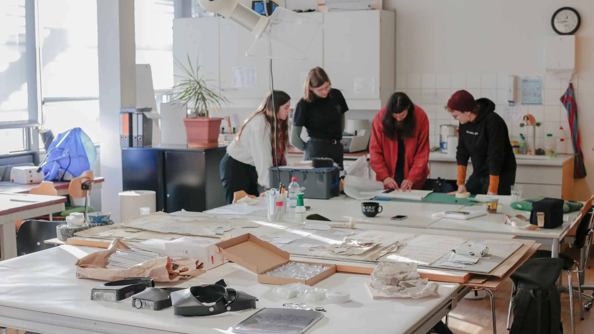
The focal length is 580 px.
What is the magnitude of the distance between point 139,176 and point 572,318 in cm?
376

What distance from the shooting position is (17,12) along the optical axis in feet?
16.8

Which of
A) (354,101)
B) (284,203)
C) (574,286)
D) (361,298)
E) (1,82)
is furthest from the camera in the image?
(354,101)

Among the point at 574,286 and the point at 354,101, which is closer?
the point at 574,286

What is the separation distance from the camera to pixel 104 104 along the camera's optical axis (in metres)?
5.38

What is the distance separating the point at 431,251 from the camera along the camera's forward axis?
228cm

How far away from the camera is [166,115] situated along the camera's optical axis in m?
6.22

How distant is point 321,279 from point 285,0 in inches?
206

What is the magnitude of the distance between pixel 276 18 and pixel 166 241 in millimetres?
1012

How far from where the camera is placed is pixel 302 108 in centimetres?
494

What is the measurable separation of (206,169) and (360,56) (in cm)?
204

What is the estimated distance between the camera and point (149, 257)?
2.09m

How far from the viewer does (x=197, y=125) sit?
5.20m

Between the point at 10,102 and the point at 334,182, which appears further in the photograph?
the point at 10,102

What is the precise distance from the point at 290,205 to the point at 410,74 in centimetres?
353

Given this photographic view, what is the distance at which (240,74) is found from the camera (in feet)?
21.3

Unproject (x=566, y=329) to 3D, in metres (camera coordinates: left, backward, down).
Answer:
(-1.63, -3.50, 0.99)

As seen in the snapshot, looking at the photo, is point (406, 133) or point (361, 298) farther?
point (406, 133)

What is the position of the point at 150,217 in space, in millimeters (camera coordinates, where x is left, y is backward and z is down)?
(745, -2943, 256)

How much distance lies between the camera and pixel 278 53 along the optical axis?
2.34 metres

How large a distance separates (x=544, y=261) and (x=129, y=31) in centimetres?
415

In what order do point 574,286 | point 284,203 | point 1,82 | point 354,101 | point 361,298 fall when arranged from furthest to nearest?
1. point 354,101
2. point 1,82
3. point 574,286
4. point 284,203
5. point 361,298

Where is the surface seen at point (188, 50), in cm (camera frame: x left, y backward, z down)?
(127, -673, -135)
